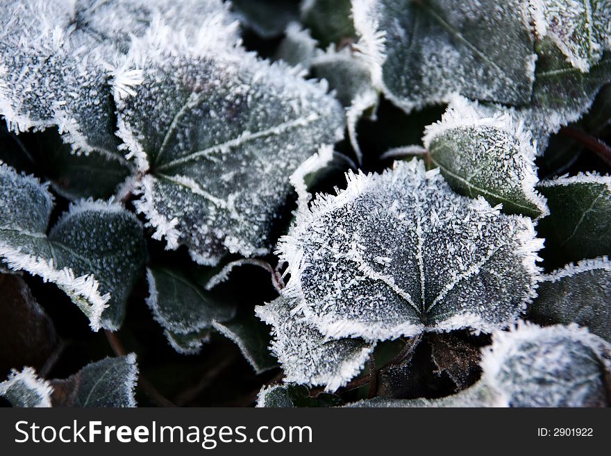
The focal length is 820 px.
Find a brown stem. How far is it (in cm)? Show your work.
Position in the image: (141, 377)
Endpoints: (105, 330), (164, 406)
Apparent size = √((164 - 105)² + (406 - 330)²) = 96 px
Actual size ≈ 2.0 cm
Distance = focal length · actual size / apparent size = 820 · 2.0 / 96 = 17.1 cm
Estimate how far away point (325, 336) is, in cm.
15.5
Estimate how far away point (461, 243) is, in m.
0.15
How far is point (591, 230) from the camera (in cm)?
16.1
